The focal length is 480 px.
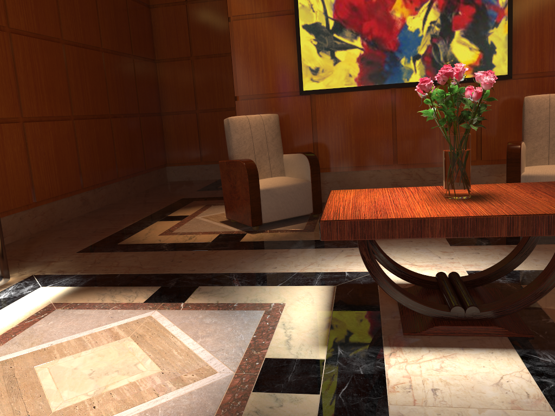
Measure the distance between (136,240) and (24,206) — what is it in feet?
4.15

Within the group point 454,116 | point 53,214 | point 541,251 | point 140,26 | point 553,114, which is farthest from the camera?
point 140,26

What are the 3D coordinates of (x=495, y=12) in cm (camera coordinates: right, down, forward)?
(200, -162, 440)

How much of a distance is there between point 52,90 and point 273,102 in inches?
88.3

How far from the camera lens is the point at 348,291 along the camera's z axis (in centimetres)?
258

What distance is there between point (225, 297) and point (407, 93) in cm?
303

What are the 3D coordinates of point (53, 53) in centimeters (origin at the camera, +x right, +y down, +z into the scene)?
(-229, -138, 491)

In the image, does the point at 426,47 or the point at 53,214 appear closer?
the point at 426,47

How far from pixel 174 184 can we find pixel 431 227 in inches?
229

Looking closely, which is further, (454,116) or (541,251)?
(541,251)

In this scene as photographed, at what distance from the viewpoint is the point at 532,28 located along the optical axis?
4432 millimetres

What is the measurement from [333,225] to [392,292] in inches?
17.2

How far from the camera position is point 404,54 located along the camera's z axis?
4.60 m

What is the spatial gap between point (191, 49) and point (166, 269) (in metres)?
4.89

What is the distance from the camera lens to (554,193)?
214cm

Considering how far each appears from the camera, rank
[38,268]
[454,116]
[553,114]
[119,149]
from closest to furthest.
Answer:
[454,116]
[38,268]
[553,114]
[119,149]

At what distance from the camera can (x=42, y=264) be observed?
3502mm

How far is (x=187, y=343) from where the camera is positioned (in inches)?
83.3

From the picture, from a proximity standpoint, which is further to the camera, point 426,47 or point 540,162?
point 426,47

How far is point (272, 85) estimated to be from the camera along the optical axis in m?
4.93

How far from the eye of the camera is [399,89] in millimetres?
4723

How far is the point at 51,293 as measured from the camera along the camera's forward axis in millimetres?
2879

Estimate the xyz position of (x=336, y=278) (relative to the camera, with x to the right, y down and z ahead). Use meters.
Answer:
(0.35, 0.52, 2.79)
